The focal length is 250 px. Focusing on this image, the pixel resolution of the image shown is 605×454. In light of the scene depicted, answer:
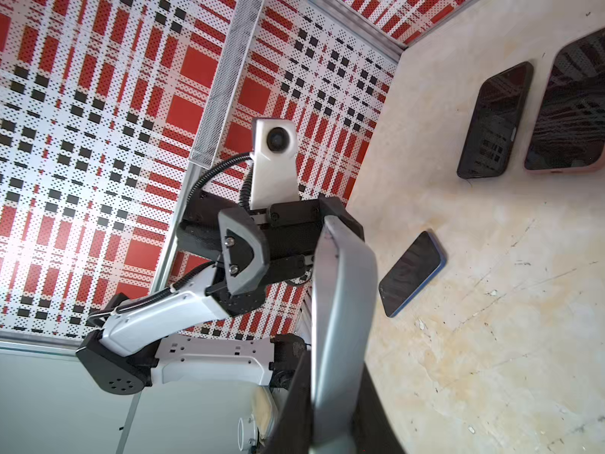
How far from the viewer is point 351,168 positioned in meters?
0.795

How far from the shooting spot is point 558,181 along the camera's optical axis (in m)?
0.248

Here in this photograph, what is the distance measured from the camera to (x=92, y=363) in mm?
426

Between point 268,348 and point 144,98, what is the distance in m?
0.614

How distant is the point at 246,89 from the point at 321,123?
0.724ft

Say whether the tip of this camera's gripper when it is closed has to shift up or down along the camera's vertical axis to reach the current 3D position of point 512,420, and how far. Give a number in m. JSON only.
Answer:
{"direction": "down", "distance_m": 0.130}

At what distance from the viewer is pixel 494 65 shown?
1.219 ft

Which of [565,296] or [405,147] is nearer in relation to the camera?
[565,296]

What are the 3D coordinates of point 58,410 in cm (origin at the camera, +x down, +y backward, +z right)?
(46.7, -77.6, -66.0)

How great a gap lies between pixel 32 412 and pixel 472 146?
46.95 inches

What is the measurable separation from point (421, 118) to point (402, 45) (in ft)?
1.122

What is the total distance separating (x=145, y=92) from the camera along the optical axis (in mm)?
647

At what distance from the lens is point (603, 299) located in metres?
0.194

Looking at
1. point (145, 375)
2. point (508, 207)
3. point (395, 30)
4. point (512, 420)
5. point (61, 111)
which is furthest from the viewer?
point (395, 30)

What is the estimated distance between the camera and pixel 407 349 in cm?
38.2

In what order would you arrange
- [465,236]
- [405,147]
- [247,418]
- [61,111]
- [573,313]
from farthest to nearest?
[247,418] > [61,111] > [405,147] > [465,236] > [573,313]

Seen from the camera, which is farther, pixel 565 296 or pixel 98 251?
pixel 98 251

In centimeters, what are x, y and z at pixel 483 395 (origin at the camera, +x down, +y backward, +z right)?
(17.3, -26.4, 19.9)

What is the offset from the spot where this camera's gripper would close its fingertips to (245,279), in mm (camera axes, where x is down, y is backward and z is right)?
(-13, -100, -49)

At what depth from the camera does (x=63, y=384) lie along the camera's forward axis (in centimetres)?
76.1

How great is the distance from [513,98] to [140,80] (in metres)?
0.760

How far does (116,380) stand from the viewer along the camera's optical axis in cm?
43.8

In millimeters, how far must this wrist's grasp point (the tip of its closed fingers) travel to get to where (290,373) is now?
428

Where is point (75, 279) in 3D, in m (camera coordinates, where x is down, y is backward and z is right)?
(0.123, -0.704, -0.565)

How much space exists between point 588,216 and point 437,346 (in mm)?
219

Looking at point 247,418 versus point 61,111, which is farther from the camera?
point 247,418

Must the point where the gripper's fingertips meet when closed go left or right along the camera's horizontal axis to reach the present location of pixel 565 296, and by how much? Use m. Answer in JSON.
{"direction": "right", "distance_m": 0.242}
